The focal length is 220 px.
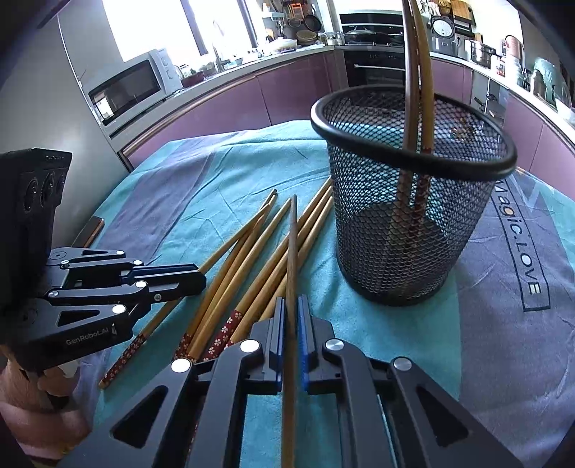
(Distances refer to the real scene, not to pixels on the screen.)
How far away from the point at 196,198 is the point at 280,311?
0.18 m

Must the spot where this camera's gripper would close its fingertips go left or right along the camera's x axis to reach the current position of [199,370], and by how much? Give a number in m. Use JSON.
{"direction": "left", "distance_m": 0.036}

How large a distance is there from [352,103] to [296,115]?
1.41m

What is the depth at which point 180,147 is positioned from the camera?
0.37 metres

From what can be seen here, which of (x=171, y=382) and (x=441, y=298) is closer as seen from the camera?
(x=171, y=382)

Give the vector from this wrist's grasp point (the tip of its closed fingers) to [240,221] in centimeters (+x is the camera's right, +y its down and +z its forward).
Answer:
(-4.5, -6.0, 6.1)

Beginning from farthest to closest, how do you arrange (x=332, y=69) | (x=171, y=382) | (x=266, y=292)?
(x=332, y=69), (x=266, y=292), (x=171, y=382)

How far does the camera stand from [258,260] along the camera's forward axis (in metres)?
0.16

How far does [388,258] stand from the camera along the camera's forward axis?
9.0 cm

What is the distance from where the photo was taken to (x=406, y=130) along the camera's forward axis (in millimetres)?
90

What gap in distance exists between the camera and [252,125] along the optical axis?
91.6 centimetres

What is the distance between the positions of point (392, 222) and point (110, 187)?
22.60 inches

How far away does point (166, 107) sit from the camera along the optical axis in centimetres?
51.1

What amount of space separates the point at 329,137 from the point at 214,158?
236mm

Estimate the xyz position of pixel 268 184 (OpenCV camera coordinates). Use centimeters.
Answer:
(-2.1, -6.5, 21.3)

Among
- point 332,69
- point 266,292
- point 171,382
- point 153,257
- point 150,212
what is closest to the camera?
point 171,382

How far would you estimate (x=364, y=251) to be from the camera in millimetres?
100

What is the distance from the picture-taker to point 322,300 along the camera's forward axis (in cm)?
13.2

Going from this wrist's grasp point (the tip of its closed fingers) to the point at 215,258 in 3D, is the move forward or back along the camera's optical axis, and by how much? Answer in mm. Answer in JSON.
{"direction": "forward", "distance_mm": 36}

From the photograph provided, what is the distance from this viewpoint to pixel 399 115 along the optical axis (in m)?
0.09

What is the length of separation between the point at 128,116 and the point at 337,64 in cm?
200.6

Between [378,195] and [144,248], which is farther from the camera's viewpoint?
[144,248]

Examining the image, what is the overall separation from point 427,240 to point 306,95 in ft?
5.42

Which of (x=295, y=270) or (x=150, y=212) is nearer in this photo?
(x=295, y=270)

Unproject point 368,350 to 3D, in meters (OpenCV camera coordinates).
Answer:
(0.044, 0.056, 0.107)

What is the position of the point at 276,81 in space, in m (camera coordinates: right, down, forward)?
(-0.075, -0.924, 0.958)

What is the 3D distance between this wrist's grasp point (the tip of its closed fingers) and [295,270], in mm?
25
